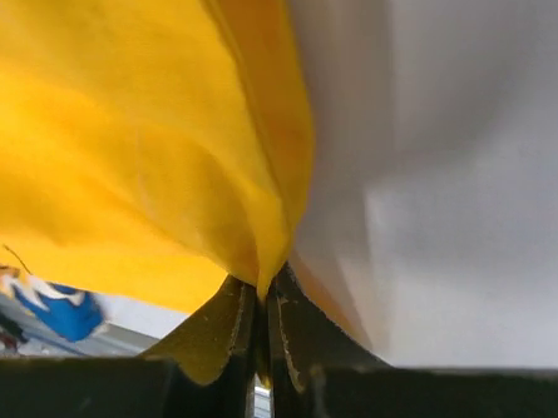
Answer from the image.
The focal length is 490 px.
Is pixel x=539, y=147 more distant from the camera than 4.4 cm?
yep
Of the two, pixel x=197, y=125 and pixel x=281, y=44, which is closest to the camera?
pixel x=281, y=44
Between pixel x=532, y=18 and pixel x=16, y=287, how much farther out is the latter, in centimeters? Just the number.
23.2
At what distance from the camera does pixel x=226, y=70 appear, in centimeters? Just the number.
10.2
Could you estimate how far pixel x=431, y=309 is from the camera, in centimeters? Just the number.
14.5
